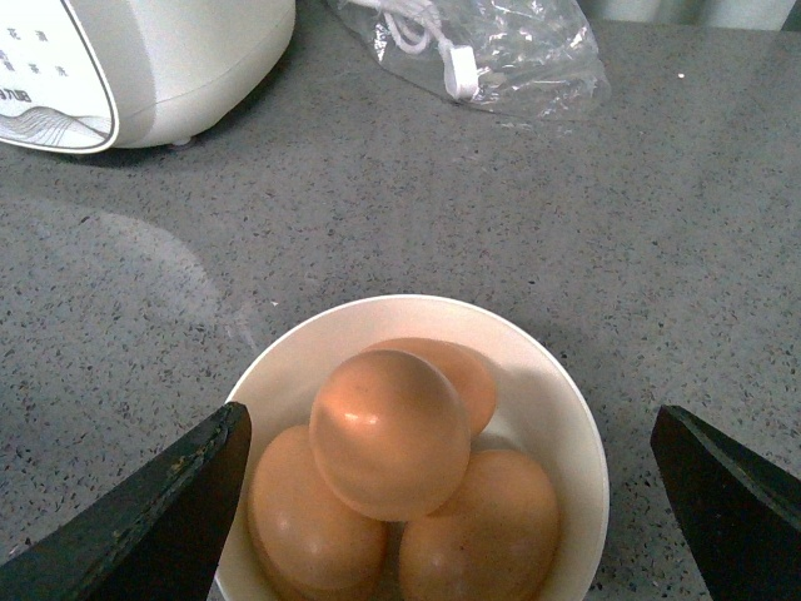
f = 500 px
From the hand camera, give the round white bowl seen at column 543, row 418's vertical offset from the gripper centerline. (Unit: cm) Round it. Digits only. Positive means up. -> -5
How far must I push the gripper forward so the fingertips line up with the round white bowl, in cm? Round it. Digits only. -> 5
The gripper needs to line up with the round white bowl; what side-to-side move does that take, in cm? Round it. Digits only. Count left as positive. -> -4
